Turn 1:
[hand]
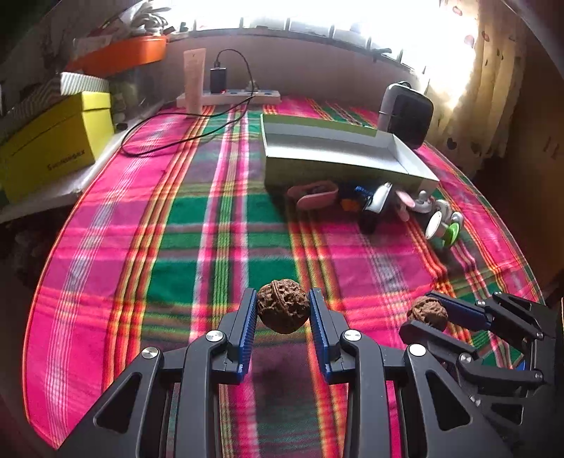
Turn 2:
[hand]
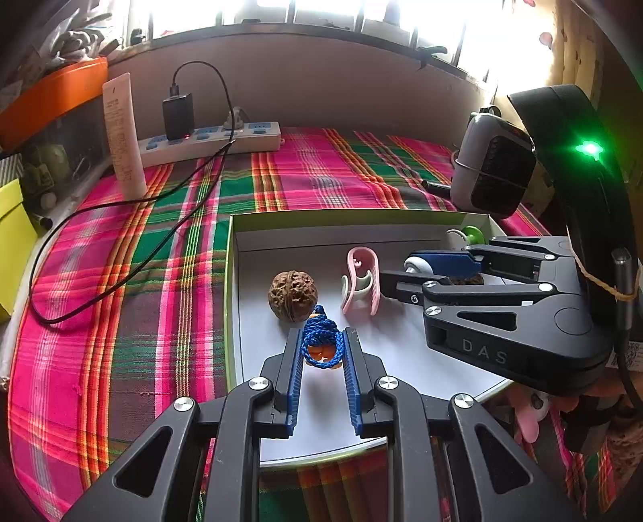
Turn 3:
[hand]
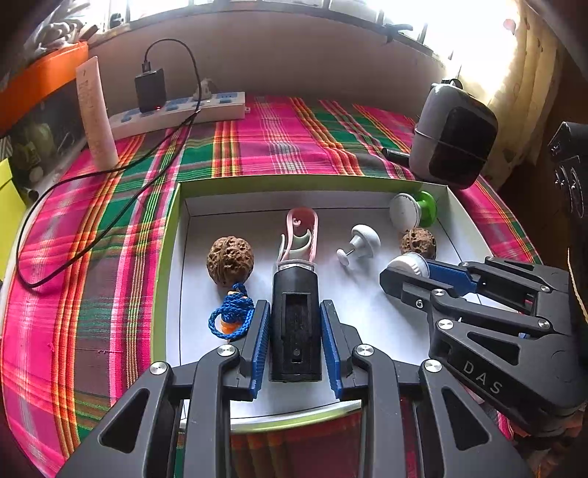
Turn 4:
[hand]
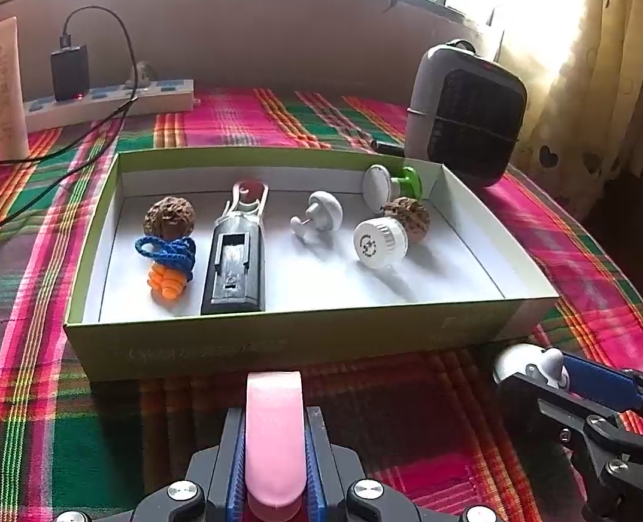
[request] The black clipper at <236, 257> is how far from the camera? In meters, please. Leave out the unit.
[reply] 0.164
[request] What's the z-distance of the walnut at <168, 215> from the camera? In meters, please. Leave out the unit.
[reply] 0.178
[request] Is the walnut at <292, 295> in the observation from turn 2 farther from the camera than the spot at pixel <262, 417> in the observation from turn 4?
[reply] Yes.
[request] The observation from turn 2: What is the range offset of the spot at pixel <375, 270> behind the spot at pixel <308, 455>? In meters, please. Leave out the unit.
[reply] 0.057
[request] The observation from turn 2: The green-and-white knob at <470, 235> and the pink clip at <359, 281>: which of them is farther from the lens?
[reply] green-and-white knob
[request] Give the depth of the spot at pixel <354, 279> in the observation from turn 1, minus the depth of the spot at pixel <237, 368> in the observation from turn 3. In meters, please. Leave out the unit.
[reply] 0.091
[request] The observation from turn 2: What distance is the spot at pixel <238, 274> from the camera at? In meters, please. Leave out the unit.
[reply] 0.165
